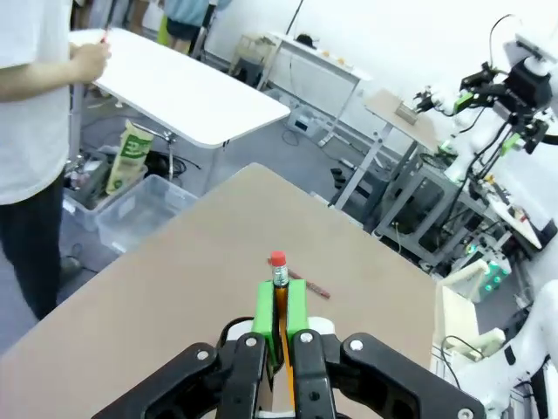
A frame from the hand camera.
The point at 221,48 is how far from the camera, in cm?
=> 404.8 cm from the camera.
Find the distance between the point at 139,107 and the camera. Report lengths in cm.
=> 82.9 cm or so.
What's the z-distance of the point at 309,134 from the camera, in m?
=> 3.422 m from the camera.
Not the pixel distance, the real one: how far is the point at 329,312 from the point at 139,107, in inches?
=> About 29.8 in.
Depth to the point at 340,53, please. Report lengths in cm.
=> It's roughly 352.6 cm from the lens.
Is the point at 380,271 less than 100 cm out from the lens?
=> yep
